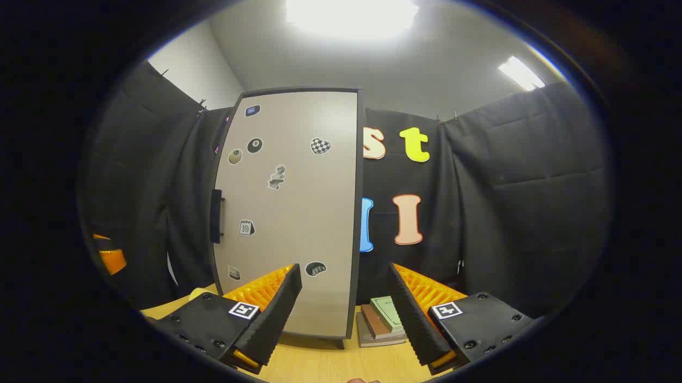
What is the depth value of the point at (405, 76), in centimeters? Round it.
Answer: 132 cm
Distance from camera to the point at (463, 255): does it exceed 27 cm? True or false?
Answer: True
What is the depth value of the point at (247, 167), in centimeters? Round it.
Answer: 38 cm
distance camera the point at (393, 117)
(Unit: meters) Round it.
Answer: 0.99 m
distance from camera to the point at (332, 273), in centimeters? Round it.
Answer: 34 cm
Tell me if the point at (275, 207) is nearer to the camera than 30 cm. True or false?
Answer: False
